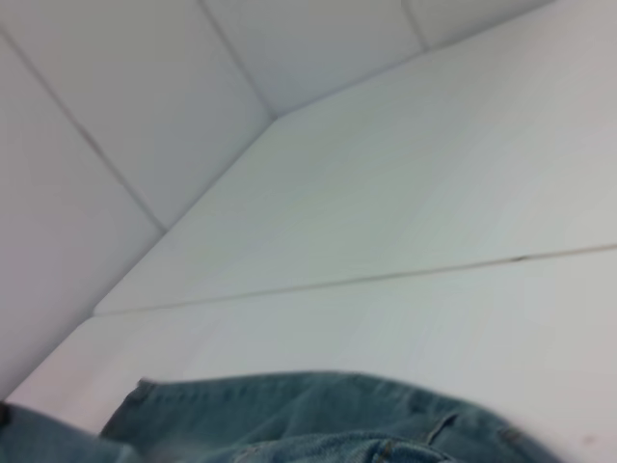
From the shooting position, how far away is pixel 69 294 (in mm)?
880

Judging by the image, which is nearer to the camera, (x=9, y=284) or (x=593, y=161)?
(x=593, y=161)

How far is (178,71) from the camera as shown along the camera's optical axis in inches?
40.34

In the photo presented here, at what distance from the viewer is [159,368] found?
23.94 inches

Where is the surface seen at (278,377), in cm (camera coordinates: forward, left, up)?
(45.7, 2.9, -11.3)

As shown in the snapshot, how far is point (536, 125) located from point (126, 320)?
0.560 m

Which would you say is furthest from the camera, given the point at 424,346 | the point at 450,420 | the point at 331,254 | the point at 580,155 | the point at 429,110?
the point at 429,110

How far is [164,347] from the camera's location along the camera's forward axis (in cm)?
64.4

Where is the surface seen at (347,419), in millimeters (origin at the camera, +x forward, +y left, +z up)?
(373, -21, -119)

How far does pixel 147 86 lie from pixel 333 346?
687mm

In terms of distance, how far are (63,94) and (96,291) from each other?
0.302m

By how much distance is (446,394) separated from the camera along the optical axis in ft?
1.130

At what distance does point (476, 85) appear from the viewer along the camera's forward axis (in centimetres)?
73.5

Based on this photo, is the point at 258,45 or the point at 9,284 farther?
the point at 258,45

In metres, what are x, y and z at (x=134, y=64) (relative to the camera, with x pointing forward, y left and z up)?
(0.964, 0.295, 0.276)

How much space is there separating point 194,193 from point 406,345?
0.709 m

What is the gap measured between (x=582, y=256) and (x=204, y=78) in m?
0.835

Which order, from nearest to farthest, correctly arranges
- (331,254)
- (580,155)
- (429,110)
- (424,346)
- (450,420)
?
(450,420) < (424,346) < (580,155) < (331,254) < (429,110)

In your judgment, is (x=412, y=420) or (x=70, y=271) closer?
(x=412, y=420)

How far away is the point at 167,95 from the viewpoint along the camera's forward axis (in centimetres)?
100.5

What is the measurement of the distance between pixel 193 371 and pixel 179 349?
6.6cm

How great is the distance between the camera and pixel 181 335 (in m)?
0.644

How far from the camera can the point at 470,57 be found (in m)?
0.837
